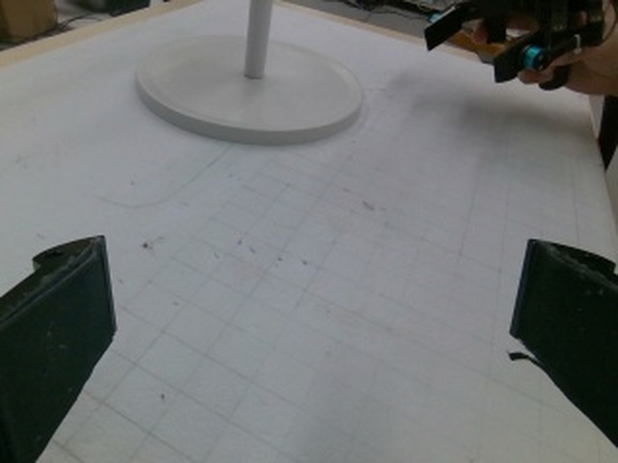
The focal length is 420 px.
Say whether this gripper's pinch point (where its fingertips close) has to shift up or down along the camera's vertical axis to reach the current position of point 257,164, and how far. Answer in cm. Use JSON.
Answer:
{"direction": "up", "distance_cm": 5.6}

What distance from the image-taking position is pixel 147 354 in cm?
17.9

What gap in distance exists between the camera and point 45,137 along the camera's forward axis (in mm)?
281

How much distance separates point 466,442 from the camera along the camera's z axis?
0.180 metres

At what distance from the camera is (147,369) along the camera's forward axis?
0.174m

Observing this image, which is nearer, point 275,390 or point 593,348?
point 593,348

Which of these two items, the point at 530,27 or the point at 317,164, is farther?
the point at 530,27

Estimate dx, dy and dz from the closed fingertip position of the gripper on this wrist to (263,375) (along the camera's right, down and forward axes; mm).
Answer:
(-19, 56, 70)

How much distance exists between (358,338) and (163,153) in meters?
0.187

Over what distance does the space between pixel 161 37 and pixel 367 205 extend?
0.325m

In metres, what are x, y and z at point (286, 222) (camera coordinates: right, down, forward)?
(-0.014, -0.005, 0.261)

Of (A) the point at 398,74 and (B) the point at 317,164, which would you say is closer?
(B) the point at 317,164

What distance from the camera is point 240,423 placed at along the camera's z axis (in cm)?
16.6

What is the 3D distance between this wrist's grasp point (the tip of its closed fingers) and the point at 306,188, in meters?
0.181

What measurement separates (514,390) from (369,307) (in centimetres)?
7.5

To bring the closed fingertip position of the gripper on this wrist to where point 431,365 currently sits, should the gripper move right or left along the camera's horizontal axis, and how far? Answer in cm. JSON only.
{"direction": "right", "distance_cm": 5.9}

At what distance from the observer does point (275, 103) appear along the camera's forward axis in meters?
0.353

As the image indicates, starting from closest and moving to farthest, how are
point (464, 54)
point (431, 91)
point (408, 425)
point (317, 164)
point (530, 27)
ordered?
1. point (408, 425)
2. point (317, 164)
3. point (530, 27)
4. point (431, 91)
5. point (464, 54)

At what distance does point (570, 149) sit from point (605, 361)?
39.5cm

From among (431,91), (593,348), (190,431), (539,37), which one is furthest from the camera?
(431,91)

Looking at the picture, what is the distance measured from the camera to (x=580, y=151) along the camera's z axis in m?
0.410

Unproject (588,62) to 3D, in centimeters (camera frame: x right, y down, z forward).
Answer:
(24.3, -14.8, 38.8)

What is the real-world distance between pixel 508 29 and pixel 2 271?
45.5cm

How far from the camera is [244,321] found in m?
0.202

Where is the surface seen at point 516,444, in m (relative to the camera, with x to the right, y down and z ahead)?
(0.087, 0.090, 0.184)

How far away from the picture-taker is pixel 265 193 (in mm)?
278

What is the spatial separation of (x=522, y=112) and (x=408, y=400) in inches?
14.77
